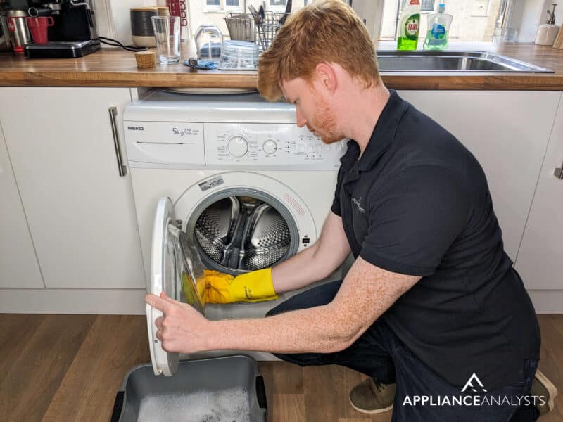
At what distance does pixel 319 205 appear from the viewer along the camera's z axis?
1.47 meters

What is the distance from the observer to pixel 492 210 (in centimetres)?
101

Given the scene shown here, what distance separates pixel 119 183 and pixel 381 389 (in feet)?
3.62

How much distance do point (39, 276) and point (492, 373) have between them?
5.27 feet

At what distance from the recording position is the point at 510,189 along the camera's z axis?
1683 millimetres

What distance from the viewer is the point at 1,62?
5.44ft

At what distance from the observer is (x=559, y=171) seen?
1.63 meters

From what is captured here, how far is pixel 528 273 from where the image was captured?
183 cm

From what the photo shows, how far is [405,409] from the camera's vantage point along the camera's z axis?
3.72 feet

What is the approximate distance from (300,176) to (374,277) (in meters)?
0.60

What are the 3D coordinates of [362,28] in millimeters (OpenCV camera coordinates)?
(161, -365, 947)

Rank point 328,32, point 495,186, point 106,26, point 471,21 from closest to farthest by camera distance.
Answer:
point 328,32
point 495,186
point 106,26
point 471,21

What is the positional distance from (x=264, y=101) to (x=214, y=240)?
1.66 feet

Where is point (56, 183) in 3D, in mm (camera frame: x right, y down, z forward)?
(-780, -96, 1645)

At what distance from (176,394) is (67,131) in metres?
0.93

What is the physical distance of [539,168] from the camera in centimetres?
164

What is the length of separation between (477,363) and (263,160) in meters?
0.77

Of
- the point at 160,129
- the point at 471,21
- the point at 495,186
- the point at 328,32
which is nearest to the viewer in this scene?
the point at 328,32

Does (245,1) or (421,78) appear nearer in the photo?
(421,78)

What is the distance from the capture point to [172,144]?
4.59 ft

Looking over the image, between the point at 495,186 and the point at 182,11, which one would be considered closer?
the point at 495,186

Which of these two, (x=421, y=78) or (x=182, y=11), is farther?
(x=182, y=11)

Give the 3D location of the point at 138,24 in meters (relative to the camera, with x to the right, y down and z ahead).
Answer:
(-0.59, -0.77, 1.97)
